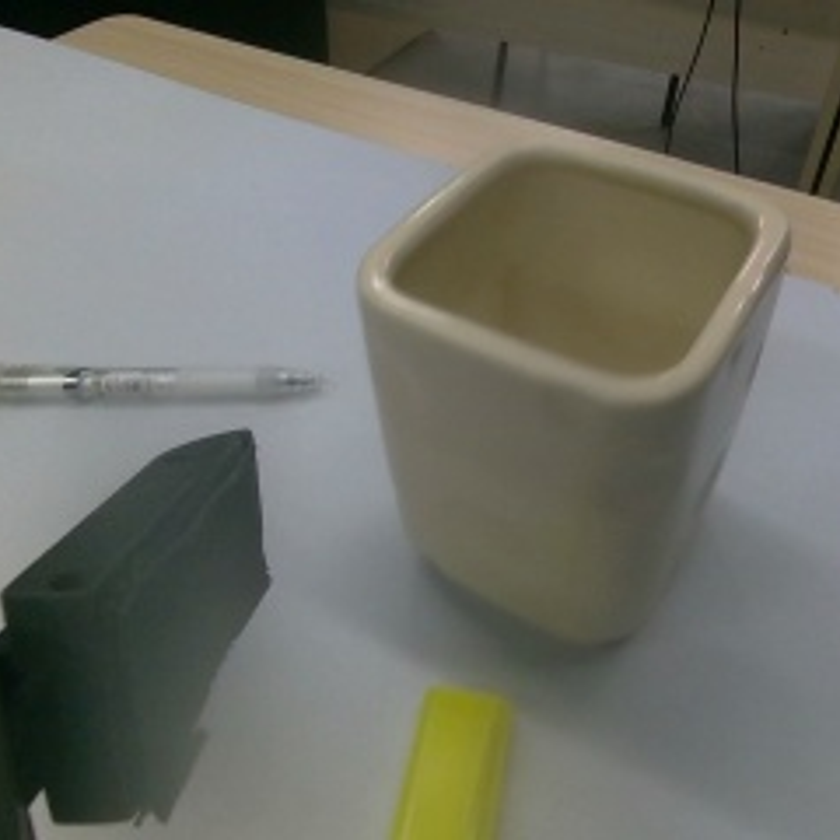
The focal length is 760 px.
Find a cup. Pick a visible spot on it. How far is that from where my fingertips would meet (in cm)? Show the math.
Where the fingertips would meet: pixel (551, 477), depth ≈ 11.2 cm
Cup: pixel (568, 288), depth ≈ 21.7 cm
Forward = object depth - fingertip depth = 21.7 - 11.2 = 10.5 cm
Right of the fingertips ≈ 1.3 cm
Down from the fingertips ≈ -4.6 cm
Distance = √(forward² + right² + down²) = √(10.5² + 1.3² + (-4.6)²) = 11.5 cm
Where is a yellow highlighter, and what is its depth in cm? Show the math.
Position in the image: (453, 775)
Edges: (412, 761), (502, 776)
Span in pixels = √((502 - 412)² + (776 - 761)²) = 91 px
True span ≈ 2.2 cm
Depth = focal length × true span / span in pixels = 760 × 2.2 / 91 = 18.4 cm
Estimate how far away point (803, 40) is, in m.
1.250
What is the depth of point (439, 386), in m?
0.163
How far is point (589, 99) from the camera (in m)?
1.807
